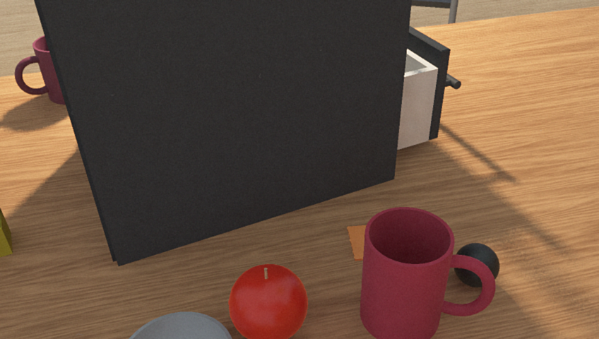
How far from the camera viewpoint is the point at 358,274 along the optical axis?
1.713ft

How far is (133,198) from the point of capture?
0.50m

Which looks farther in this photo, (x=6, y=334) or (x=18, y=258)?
(x=18, y=258)

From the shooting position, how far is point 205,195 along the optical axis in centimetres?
53.7

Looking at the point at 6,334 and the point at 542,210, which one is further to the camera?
the point at 542,210

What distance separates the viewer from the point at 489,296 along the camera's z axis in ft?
1.42

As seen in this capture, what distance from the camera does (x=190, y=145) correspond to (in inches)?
19.67

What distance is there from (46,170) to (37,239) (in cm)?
12.7

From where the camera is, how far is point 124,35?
0.42 m

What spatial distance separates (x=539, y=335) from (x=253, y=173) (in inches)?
11.50

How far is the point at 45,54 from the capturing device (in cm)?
76.0

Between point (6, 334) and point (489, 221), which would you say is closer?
point (6, 334)

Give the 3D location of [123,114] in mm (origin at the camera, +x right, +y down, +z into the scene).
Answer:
(-145, -46, 456)

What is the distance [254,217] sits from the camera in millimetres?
579

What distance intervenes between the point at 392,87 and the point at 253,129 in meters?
0.15

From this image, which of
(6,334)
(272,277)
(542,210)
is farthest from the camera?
(542,210)

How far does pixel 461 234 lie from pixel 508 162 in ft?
0.50

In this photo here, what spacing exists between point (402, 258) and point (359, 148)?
14.8 centimetres

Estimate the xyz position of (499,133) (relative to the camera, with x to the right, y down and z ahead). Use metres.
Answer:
(0.259, -0.047, 0.718)

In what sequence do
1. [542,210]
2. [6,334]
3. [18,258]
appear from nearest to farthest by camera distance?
[6,334], [18,258], [542,210]

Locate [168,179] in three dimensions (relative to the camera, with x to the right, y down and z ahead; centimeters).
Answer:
(-12.0, 0.9, 50.9)

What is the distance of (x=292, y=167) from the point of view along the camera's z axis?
22.26 inches

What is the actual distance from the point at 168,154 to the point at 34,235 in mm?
195
